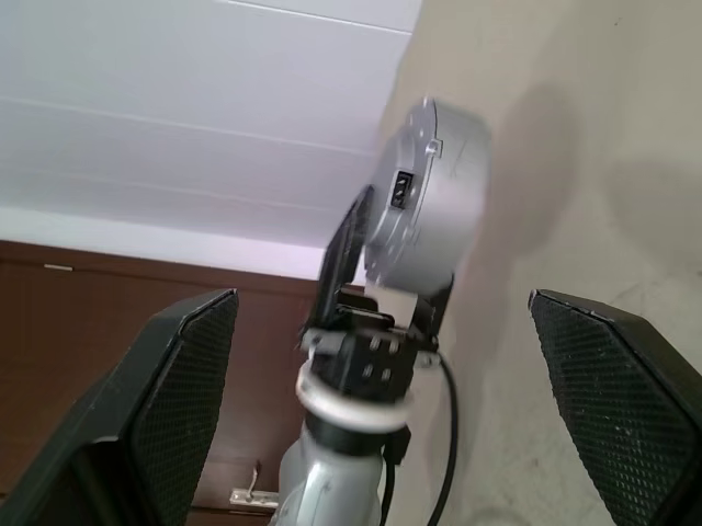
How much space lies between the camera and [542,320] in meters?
0.098

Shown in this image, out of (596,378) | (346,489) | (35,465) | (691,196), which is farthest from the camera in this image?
(346,489)

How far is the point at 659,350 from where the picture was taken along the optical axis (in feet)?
0.225

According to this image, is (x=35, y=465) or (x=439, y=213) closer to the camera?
(x=35, y=465)

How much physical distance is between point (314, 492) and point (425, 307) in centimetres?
11.2

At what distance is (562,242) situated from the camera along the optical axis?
20.3cm

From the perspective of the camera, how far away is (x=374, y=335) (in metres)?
0.202

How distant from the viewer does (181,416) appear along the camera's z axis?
71 millimetres

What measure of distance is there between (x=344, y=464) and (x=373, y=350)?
0.068 metres

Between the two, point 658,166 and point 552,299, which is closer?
point 552,299

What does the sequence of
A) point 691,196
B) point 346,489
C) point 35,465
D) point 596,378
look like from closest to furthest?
1. point 35,465
2. point 596,378
3. point 691,196
4. point 346,489

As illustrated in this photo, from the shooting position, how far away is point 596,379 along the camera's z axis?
7.7 centimetres

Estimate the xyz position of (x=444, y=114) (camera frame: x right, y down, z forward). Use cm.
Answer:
(4.0, -5.9, 16.9)

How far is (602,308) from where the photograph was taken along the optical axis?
0.083 m

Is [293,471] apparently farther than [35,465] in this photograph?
Yes

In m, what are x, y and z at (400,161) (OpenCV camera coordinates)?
(0.023, -0.041, 0.172)

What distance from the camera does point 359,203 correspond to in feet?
0.671

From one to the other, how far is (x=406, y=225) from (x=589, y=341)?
0.310ft

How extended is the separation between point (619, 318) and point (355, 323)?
0.148 metres

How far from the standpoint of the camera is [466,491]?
0.281 m

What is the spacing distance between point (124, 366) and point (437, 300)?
0.191 metres

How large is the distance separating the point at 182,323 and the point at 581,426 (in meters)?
0.076

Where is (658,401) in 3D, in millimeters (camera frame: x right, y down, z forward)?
(46, 20, 62)
